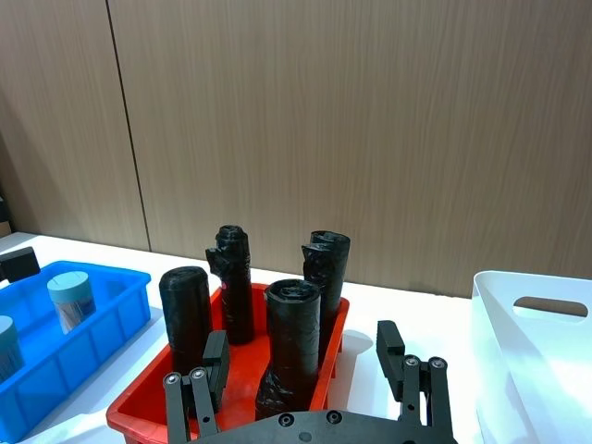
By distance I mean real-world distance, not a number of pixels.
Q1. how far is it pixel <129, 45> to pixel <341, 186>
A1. 436 millimeters

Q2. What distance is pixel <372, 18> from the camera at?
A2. 494 millimeters

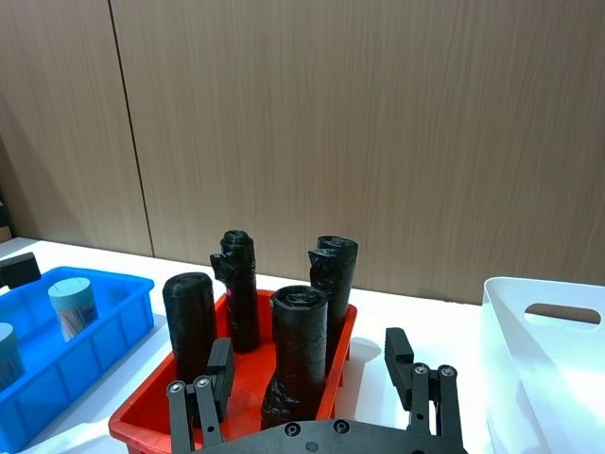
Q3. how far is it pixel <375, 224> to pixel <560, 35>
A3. 334 millimeters

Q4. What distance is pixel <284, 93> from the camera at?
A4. 571 millimeters

